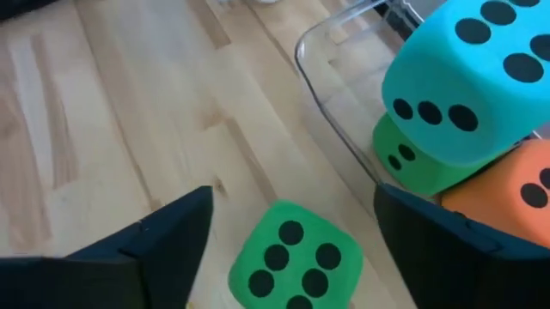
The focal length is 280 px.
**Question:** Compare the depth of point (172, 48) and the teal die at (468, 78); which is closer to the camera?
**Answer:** Looks like the teal die at (468, 78).

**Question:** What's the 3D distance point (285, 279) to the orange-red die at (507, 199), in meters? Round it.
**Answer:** approx 0.16 meters

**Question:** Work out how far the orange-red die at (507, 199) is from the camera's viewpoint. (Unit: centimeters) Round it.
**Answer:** Around 19 centimeters.

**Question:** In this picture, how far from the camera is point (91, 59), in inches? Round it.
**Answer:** It's roughly 14 inches from the lens.

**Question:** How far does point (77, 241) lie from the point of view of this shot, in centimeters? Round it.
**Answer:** I'd estimate 28 centimeters.

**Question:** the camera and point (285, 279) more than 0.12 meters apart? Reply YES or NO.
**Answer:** YES

